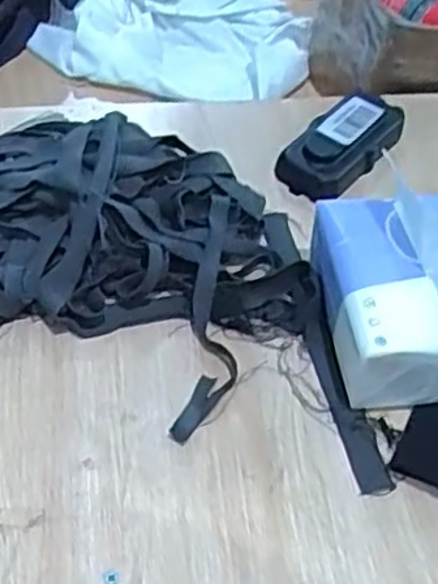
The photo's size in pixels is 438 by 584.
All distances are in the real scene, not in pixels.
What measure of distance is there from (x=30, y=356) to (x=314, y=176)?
0.234 metres

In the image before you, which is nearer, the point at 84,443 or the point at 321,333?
the point at 84,443

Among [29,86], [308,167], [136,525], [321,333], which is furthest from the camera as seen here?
[29,86]

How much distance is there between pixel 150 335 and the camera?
19.18 inches

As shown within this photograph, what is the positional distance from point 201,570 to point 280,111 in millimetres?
356

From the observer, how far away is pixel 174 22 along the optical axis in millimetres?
753

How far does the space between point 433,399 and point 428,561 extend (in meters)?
0.095

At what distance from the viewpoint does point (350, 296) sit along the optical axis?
0.453 meters

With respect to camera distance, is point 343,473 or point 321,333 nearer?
point 343,473

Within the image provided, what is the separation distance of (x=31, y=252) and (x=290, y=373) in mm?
175

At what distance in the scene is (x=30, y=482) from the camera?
0.414 metres

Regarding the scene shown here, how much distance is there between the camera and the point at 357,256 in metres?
0.473

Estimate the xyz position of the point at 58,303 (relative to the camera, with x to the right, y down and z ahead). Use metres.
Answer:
(-0.098, 0.007, 0.481)

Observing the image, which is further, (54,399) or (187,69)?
(187,69)

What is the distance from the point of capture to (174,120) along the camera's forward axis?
0.603 m

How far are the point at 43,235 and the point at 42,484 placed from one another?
0.527 feet

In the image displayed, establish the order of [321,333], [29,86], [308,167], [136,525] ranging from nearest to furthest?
[136,525] < [321,333] < [308,167] < [29,86]

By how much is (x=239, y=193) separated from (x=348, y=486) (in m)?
0.201

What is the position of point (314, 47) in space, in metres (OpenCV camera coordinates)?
(0.080, -0.207, 0.721)

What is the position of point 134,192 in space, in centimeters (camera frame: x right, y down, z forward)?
(-5.3, -6.1, 50.1)

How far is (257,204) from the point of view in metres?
0.536

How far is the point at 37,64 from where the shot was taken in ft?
2.314

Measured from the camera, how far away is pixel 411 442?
1.502 feet
